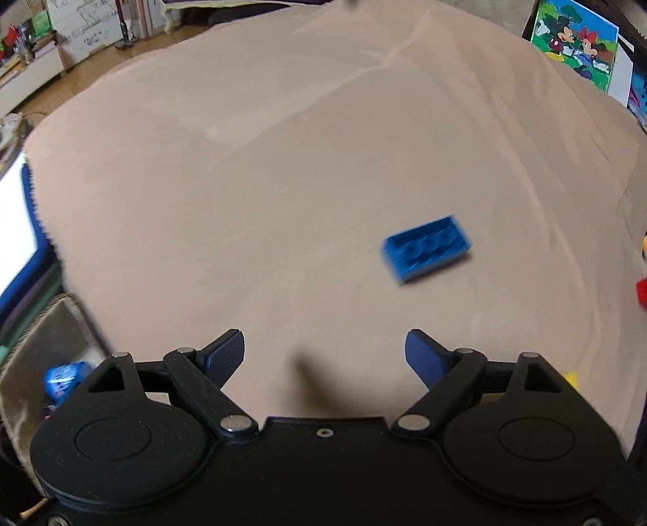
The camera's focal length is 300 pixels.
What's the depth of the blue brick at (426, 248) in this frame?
20.8 centimeters

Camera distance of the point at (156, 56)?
47.3 centimeters

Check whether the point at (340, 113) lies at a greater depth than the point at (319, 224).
yes

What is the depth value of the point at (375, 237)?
23.6 centimeters

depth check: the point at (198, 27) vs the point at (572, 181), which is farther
the point at (198, 27)

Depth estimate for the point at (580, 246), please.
25.3 centimeters

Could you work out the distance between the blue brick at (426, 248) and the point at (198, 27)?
236.5 centimeters

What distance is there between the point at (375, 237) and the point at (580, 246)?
25.0 centimeters

